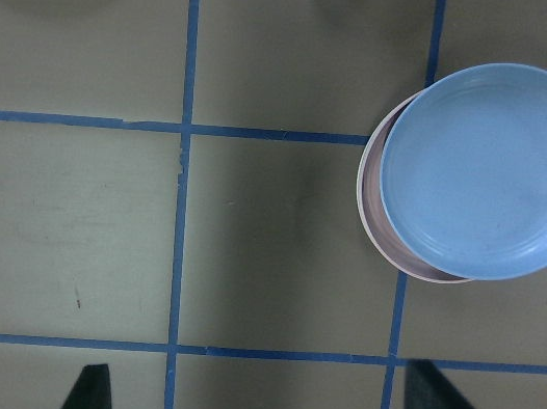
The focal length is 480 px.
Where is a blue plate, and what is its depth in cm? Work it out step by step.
Location: (465, 161)
Endpoints: (463, 70), (463, 276)
Apparent span = 276 − 70 = 206 px
True span ≈ 19.9 cm
Depth = focal length × true span ÷ apparent span = 480 × 19.9 ÷ 206 = 46.4 cm
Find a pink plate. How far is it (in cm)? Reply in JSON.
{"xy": [382, 234], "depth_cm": 48.3}
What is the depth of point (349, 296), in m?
0.512
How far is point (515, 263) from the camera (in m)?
0.475
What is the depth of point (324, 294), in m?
0.511
